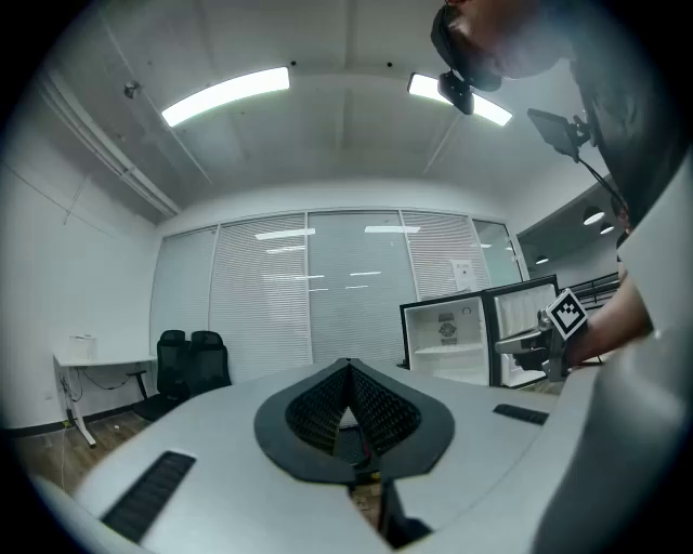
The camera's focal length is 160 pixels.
- Checking: how far is the surface at (204, 318) from the surface at (379, 242)? Reply in plain English.
- Roughly 2.08 metres.
- From this vantage point, how far off is the surface at (413, 313)? Reply in plain English.
- Looks like 0.90 metres.
- How far is the surface at (471, 247) from me, looking through this camera? Reply in plain English.
- I'd say 1.82 metres.
